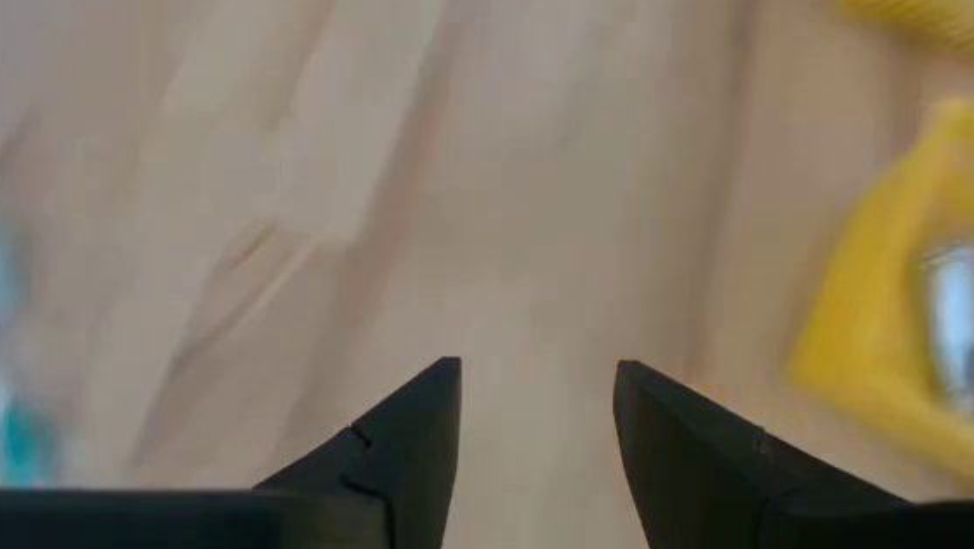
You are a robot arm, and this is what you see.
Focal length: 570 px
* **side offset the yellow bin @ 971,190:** Right by 18 centimeters
